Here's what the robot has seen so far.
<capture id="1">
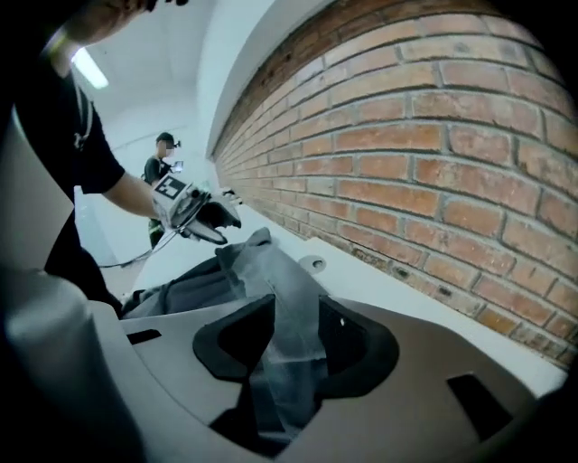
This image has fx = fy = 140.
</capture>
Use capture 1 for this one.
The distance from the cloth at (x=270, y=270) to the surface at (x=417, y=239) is 30.6 cm.
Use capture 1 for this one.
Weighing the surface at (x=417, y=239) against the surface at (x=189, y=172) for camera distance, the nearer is the surface at (x=417, y=239).
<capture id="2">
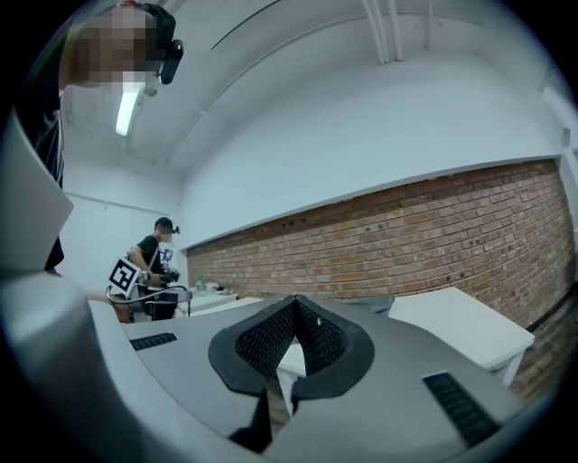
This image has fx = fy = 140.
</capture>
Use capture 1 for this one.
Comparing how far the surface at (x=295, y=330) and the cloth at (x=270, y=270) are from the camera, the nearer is the surface at (x=295, y=330).
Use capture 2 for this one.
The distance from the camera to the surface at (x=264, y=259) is 123.2 cm.
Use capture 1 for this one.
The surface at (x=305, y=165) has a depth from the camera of 41.1 cm.
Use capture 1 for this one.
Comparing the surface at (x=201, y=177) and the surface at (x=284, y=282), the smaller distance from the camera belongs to the surface at (x=284, y=282).
